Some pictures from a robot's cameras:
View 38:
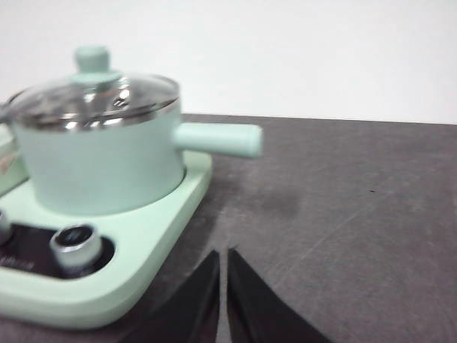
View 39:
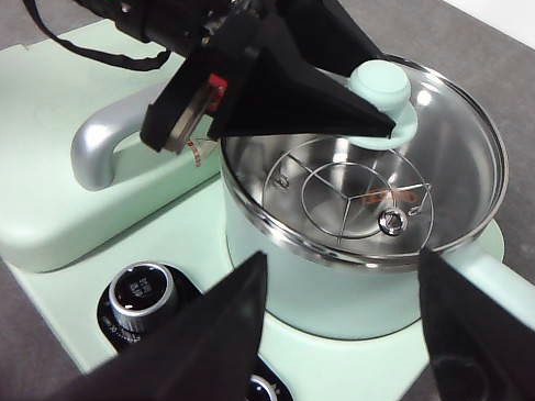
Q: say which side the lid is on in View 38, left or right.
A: Left
